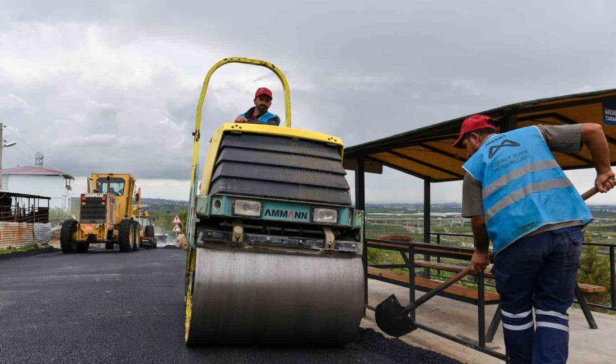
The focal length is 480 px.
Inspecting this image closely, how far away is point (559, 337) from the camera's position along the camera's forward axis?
267 cm

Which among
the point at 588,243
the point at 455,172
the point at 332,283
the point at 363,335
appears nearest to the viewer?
the point at 332,283

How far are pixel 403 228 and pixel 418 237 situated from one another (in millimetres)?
388

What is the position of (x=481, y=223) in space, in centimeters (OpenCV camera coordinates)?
(108, 26, 300)

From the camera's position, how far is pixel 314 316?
382cm

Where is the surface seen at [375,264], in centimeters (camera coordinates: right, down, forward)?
(99, 121, 705)

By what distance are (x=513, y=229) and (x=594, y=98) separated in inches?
92.5

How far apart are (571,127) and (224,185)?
256 cm

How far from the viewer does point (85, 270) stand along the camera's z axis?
10.7m

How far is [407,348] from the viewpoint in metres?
4.24

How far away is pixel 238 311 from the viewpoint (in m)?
3.71

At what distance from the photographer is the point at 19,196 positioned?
2303 centimetres

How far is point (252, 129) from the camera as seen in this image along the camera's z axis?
435 cm

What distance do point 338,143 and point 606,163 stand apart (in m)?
2.31

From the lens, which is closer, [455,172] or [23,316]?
[23,316]

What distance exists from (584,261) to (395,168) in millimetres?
5370

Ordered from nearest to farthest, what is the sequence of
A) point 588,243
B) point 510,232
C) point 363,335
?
point 510,232 → point 363,335 → point 588,243

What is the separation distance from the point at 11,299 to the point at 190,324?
164 inches

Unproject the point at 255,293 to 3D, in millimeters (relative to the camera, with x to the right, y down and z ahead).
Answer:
(-401, 852, 3693)

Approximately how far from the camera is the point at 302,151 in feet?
14.5

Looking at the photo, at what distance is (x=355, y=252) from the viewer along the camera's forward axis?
160 inches

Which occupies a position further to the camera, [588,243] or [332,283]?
[588,243]

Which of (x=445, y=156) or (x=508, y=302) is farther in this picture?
(x=445, y=156)
